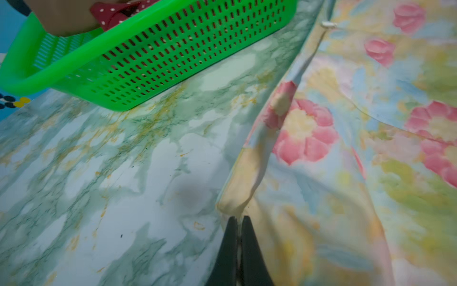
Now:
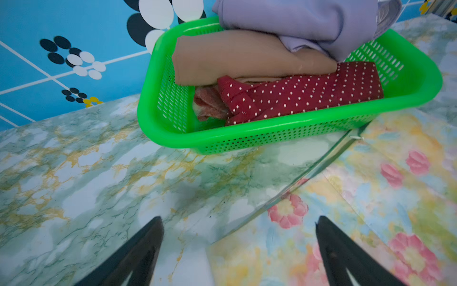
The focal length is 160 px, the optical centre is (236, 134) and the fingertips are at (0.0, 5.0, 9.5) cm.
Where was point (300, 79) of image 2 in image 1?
out of view
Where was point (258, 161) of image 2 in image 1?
[181, 98]
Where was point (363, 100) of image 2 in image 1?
out of view
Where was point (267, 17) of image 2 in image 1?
out of view
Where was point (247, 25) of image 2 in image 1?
out of view
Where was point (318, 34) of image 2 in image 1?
out of view
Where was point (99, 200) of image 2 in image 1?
[30, 187]
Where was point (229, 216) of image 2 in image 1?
[152, 159]
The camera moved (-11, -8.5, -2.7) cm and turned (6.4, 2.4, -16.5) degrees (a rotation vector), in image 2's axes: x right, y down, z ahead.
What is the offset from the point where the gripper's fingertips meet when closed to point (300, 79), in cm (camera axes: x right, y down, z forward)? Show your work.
Same point in image 1: out of view, so can't triangulate
Depth ≈ 23.7 cm
Right of the camera ≈ 9.5 cm
Down from the camera ≈ -7.5 cm
From the fingertips = (right, down, depth) − fingertips = (9.5, -7.5, 23.7) − (0.0, 5.0, 9.5) = (9.5, -12.5, 14.2) cm
Between the fingers? no
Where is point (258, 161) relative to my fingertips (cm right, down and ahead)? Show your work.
Same point in image 1: (181, 98)
Lens distortion: small
With the camera's turn undone = (181, 98) rotated by (-6.4, -2.4, 16.5) degrees = (185, 101)
Shift in x = 185 − 258 = -73 px
Pixels from centre = 185 − 236 = -51 px
Depth = (focal length × move right − pixels from centre × move ahead) / shift = (160 × (-11) − (-51) × (-2.7)) / (-73) = (-1760 − 137.7) / (-73) = -1897.7 / (-73) = 26.0 cm
Right of the camera ≈ 3.7 cm
Down from the camera ≈ 4.1 cm
From the fingertips = (right, down, depth) − fingertips = (3.7, 4.1, 26.0) − (0.0, 5.0, 9.5) = (3.7, -0.9, 16.5) cm
Between the fingers? no
